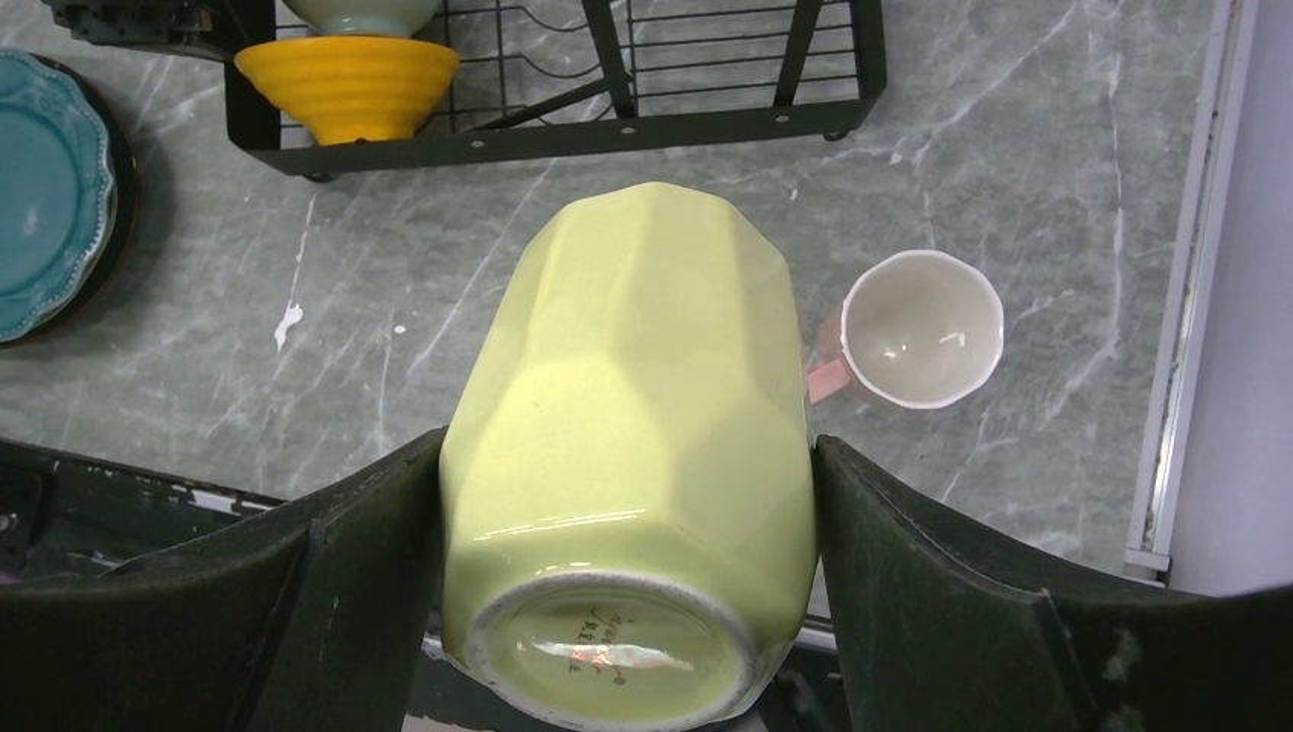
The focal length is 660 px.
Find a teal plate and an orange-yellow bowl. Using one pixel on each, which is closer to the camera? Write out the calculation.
Teal plate: pixel (55, 168), depth ≈ 45.2 cm
Orange-yellow bowl: pixel (357, 84), depth ≈ 37.9 cm
Depths: 37.9 < 45.2
Answer: orange-yellow bowl
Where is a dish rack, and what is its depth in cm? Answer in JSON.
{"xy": [616, 60], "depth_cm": 33.7}
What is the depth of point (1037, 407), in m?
0.443
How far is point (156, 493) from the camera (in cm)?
46.7
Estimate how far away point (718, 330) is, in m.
0.126
